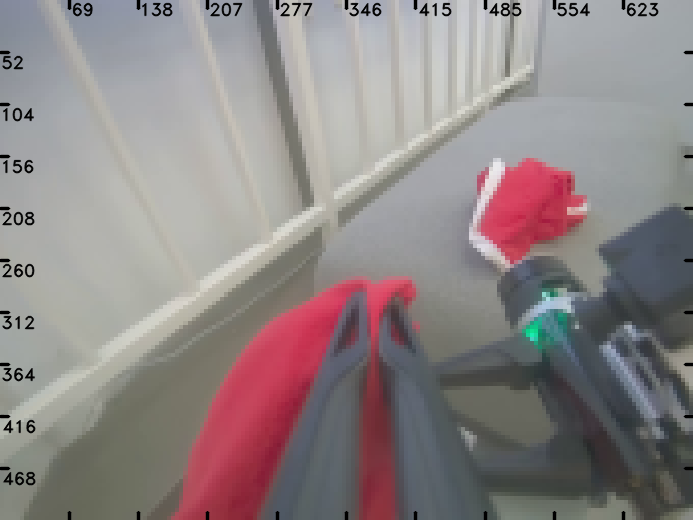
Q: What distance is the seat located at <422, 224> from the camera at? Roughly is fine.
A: 25 in
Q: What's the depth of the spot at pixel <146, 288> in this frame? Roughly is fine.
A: 38 in
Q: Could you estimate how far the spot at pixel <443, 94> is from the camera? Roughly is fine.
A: 58 in
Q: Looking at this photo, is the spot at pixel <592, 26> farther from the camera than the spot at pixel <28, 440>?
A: yes
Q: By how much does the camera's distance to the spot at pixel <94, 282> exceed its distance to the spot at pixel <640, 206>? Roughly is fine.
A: 12 in
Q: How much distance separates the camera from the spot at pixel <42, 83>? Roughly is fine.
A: 27 in
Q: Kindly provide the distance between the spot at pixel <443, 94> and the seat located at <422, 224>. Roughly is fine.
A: 42 in
